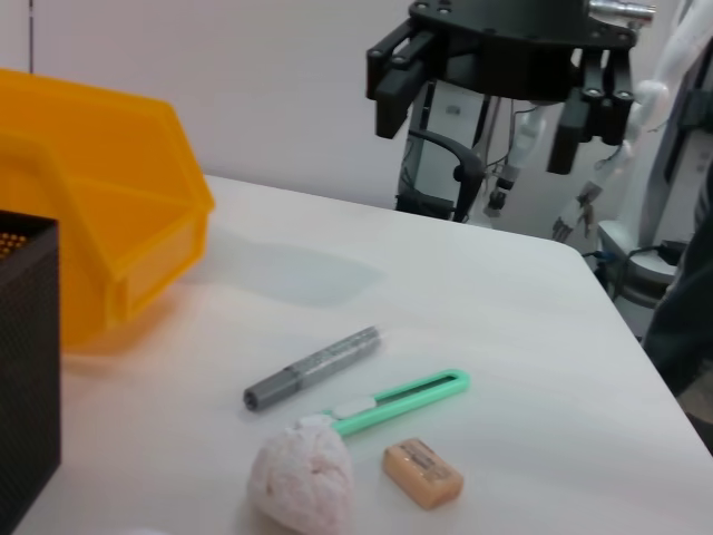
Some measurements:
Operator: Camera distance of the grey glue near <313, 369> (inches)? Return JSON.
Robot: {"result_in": 14.6}
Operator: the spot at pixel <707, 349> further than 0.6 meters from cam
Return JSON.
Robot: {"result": true}
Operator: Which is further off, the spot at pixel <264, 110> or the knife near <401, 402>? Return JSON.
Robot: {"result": "spot at pixel <264, 110>"}
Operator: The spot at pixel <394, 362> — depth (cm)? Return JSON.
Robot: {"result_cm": 41.5}
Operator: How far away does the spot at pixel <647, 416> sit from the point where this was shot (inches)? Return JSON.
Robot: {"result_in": 16.1}
